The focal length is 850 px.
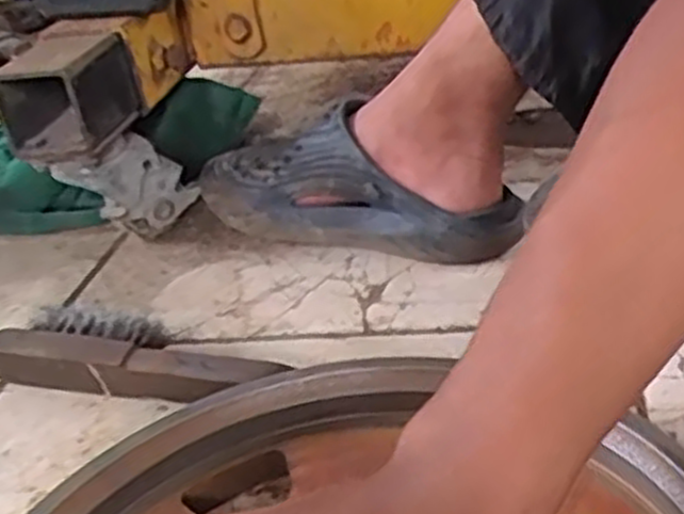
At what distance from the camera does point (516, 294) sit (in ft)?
0.960

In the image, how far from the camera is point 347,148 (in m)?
0.627

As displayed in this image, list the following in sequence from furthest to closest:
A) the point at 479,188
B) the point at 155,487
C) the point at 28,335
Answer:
the point at 479,188 > the point at 28,335 > the point at 155,487

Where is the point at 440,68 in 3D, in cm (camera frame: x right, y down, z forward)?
(6.9, -12.8, 59.0)

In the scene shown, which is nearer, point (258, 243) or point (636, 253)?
point (636, 253)

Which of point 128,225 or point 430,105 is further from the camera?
point 128,225

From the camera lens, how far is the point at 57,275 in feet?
2.284

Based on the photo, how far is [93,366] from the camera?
1.695 feet

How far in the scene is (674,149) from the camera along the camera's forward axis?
0.288 meters

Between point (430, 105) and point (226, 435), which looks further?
point (430, 105)

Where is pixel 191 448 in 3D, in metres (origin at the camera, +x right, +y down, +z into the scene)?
(-0.073, 0.094, 0.415)

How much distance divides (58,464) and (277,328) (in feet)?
0.546

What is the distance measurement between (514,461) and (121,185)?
0.502m

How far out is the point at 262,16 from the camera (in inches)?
30.86

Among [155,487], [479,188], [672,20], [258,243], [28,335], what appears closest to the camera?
[672,20]

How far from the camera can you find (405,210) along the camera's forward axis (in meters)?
0.617

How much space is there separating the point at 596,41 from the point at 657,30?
0.213m

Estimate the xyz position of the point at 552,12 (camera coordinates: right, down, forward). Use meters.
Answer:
(0.129, -0.148, 0.523)

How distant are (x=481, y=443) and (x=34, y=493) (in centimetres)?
29.9

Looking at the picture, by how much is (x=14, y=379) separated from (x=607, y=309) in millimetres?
409

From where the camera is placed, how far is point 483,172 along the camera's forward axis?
23.73 inches

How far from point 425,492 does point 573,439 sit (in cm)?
5.2

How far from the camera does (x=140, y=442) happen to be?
40.8 centimetres
